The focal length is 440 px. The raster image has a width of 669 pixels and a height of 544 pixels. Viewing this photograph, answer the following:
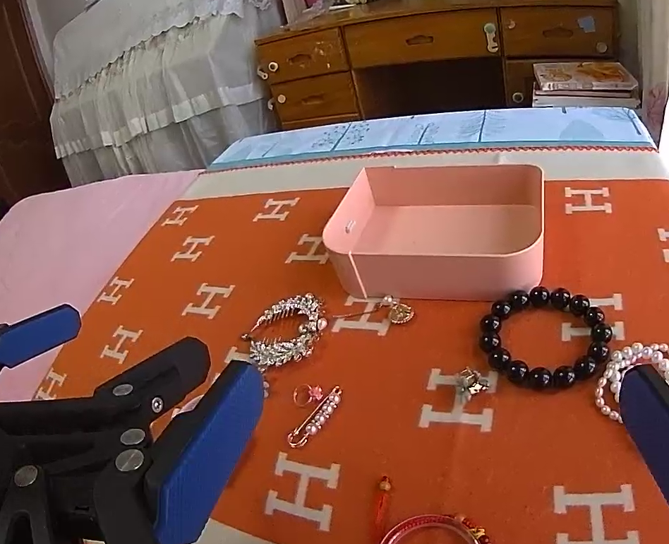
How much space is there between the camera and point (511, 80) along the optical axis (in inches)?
44.05

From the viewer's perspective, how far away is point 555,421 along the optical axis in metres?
0.224

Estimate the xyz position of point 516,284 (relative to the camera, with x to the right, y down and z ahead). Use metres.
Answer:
(0.130, 0.010, 0.292)

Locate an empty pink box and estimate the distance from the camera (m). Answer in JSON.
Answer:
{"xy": [443, 237], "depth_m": 0.379}

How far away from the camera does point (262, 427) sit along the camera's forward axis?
11.53 inches

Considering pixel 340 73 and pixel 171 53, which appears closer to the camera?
pixel 340 73

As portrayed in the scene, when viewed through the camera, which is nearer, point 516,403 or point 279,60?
point 516,403

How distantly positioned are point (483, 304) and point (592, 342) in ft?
0.287

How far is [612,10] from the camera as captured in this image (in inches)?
33.24

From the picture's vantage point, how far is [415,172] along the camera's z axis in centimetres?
40.3

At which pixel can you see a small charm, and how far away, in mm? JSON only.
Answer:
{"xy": [471, 382], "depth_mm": 252}

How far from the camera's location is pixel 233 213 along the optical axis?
1.781 ft

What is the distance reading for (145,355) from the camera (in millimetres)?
389

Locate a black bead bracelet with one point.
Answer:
[545, 347]

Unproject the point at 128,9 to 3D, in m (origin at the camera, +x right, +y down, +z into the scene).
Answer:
(-1.034, -1.143, 1.566)

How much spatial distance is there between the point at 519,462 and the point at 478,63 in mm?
1385

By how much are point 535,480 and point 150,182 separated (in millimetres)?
1148

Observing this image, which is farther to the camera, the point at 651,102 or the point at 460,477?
the point at 651,102

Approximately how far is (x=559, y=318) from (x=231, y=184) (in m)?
0.481

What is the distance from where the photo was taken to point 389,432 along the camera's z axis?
0.850 feet
